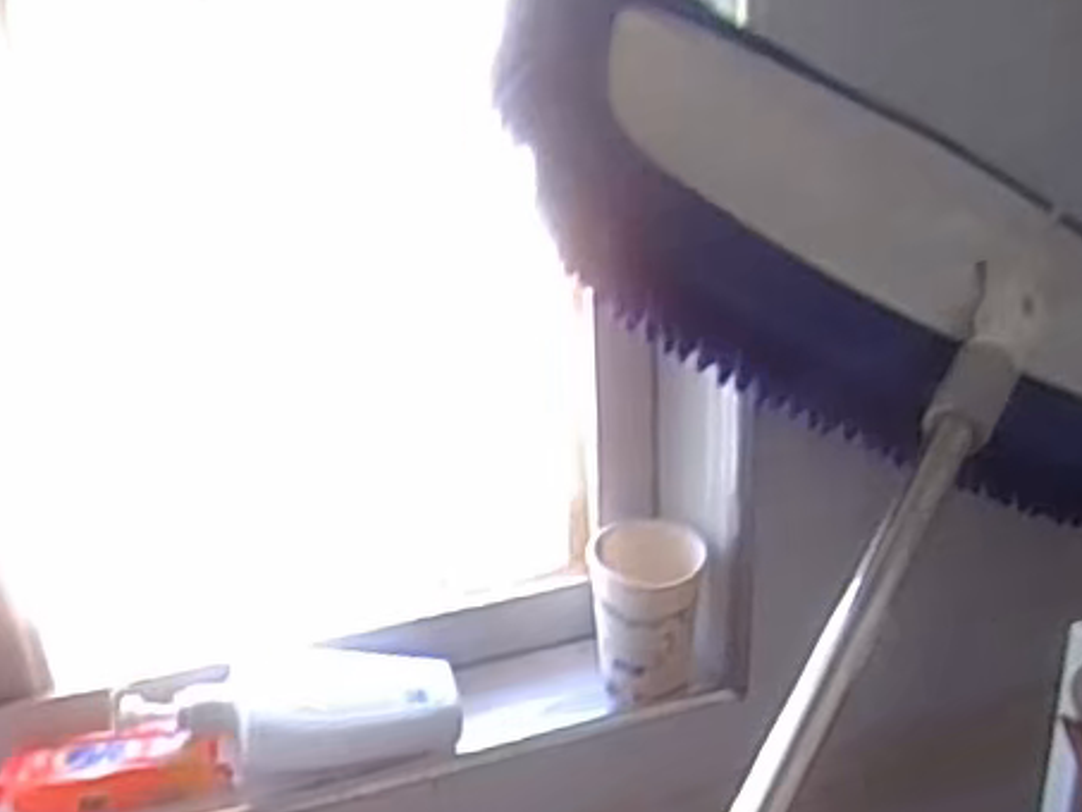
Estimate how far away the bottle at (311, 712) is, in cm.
78.5
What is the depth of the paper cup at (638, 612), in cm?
83.6
